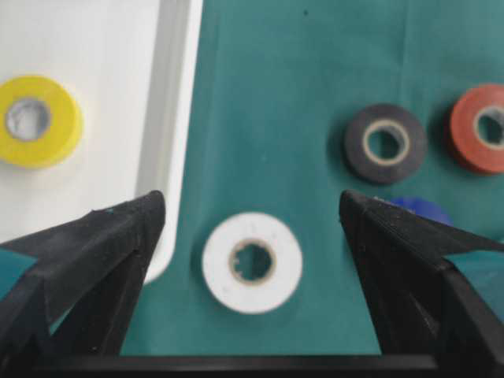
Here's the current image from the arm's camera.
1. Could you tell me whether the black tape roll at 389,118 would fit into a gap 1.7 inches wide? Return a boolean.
false
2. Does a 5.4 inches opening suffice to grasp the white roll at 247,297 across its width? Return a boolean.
true
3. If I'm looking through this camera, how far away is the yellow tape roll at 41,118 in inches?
15.7
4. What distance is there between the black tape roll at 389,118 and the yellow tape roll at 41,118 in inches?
11.0
